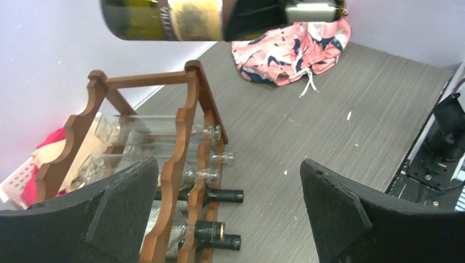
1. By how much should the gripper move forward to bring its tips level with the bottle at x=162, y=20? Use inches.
approximately 7.7 in
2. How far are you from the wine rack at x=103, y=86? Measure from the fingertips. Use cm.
approximately 42.9 cm
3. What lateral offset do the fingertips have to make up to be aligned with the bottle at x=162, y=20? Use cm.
left 8.0 cm
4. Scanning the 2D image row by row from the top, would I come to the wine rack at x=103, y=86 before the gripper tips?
yes
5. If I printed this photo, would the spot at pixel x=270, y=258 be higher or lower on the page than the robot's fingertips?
lower
